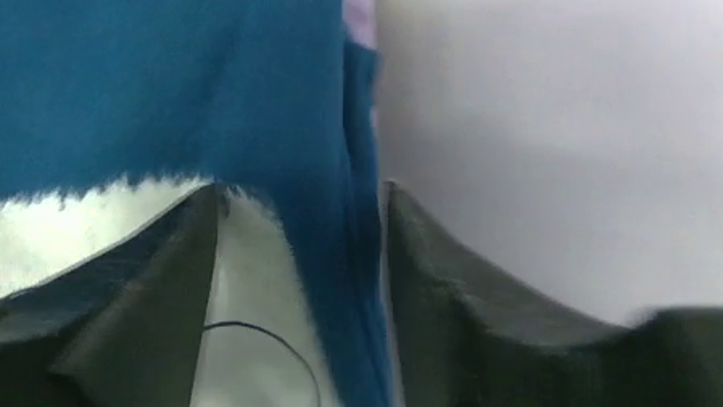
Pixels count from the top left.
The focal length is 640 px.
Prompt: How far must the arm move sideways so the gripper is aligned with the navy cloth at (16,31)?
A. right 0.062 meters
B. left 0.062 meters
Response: B.

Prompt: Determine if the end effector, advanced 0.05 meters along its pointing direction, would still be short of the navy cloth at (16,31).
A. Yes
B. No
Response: B.

